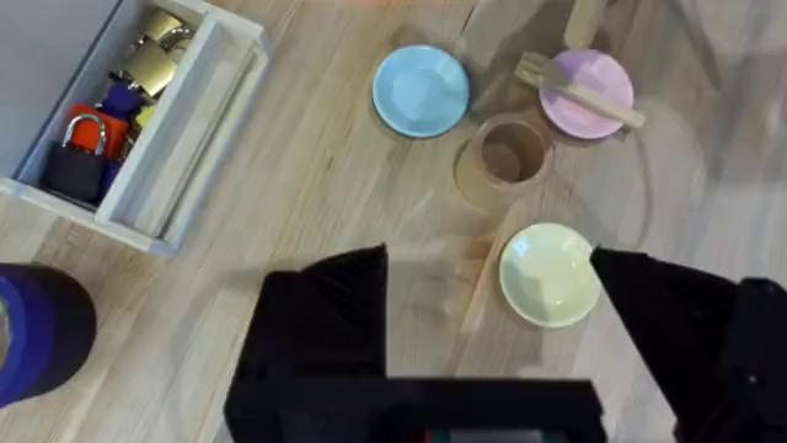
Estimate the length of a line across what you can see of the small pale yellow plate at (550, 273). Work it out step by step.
Physical size ≈ 8.0 cm
Edge pixels: (534, 224), (561, 326)
Apparent size = sqrt((561 - 534)^2 + (326 - 224)^2) = 106 px
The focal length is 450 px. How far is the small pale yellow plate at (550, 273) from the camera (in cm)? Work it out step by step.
Distance = focal length * physical size / apparent size = 450 * 8.0 / 106 = 34.0 cm
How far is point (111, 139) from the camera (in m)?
0.327
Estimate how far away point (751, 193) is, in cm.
37.6
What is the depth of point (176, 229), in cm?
33.7
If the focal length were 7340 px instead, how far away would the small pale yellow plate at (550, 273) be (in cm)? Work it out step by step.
Distance = focal length * physical size / apparent size = 7340 * 8.0 / 106 = 554.0 cm
